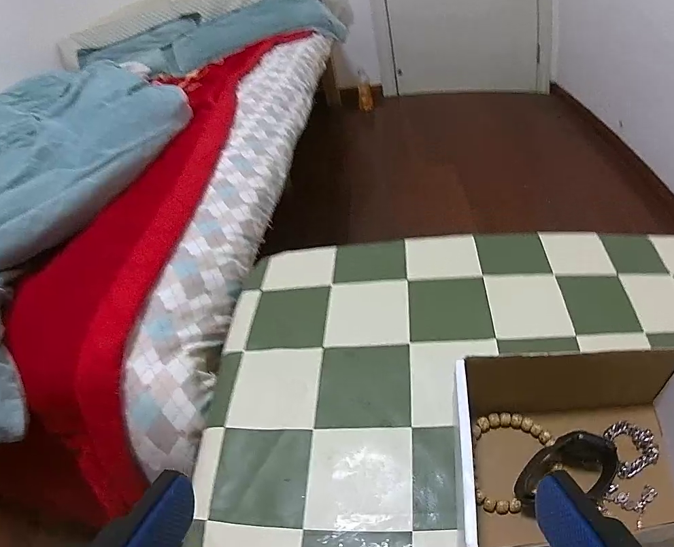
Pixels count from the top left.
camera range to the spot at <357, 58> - 2.0 metres
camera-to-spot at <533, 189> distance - 1.3 metres
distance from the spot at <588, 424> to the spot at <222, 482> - 0.3 metres
